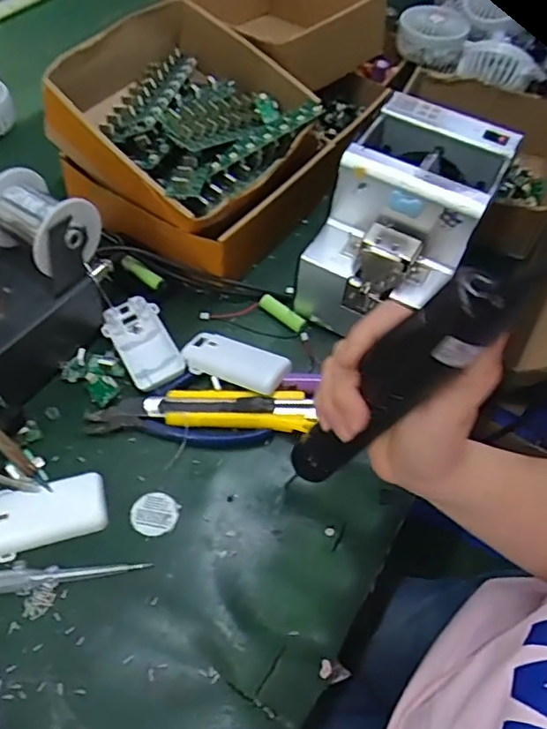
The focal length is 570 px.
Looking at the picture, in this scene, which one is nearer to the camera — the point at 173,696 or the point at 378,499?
the point at 173,696

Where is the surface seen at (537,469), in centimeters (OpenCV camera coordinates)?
(19.6, 7.8, 42.0)

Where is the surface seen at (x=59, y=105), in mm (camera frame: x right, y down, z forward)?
(-191, -231, 505)

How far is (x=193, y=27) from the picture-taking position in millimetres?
609

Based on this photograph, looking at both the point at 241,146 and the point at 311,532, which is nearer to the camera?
the point at 311,532

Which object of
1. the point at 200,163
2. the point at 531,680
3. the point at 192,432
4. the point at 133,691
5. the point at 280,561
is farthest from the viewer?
the point at 200,163

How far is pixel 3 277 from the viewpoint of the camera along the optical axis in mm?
460

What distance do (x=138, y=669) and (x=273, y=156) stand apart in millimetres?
468

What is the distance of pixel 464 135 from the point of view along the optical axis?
1.655ft

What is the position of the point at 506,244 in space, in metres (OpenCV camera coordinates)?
(0.246, -0.127, 0.596)

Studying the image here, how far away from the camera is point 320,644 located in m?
0.382

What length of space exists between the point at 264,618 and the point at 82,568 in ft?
0.431

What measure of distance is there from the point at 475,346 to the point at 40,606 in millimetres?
329

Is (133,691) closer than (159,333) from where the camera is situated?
Yes

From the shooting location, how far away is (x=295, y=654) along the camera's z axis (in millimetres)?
377

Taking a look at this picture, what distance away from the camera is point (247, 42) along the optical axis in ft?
1.899

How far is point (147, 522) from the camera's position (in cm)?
42.3

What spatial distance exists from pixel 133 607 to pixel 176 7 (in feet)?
1.866

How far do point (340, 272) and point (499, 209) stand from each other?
19.7 centimetres

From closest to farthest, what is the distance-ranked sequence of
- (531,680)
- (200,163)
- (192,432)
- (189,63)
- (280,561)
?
(531,680) → (280,561) → (192,432) → (200,163) → (189,63)

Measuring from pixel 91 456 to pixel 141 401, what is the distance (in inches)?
2.31

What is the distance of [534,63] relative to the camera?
70.4 centimetres

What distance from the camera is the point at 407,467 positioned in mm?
345
